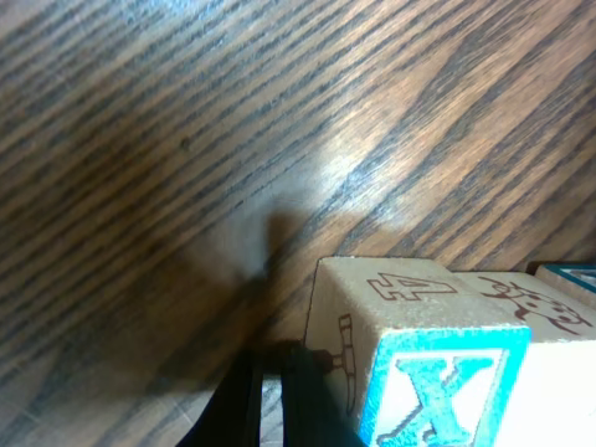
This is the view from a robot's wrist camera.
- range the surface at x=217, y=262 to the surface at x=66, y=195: 3.2 centimeters
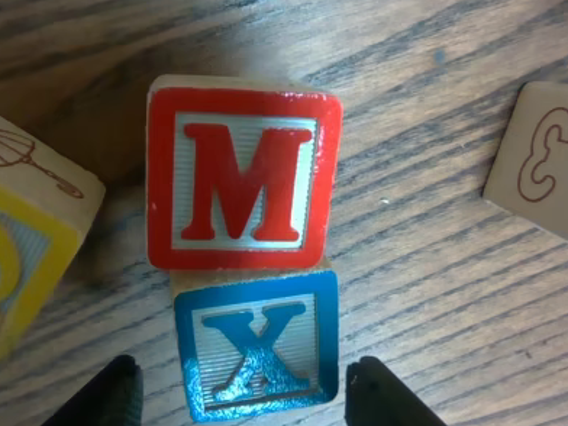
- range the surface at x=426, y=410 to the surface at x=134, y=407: 5.3 centimeters
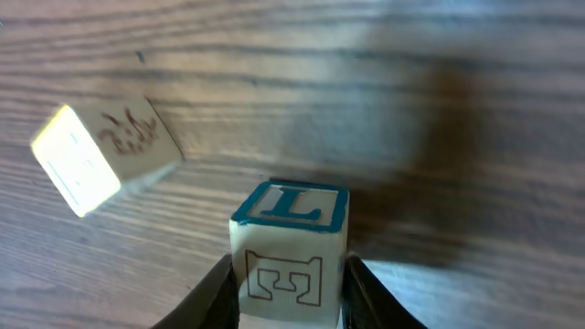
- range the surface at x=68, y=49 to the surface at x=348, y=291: 14.5 centimeters
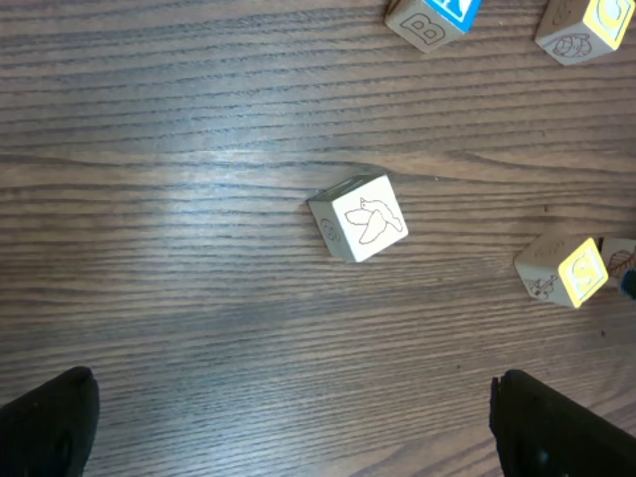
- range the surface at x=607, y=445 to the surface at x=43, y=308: 19.0 centimeters
